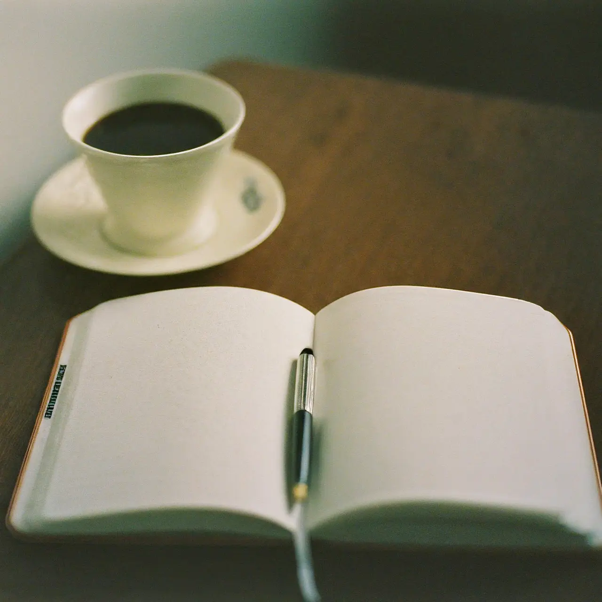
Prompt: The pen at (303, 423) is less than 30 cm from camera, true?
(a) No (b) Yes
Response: a

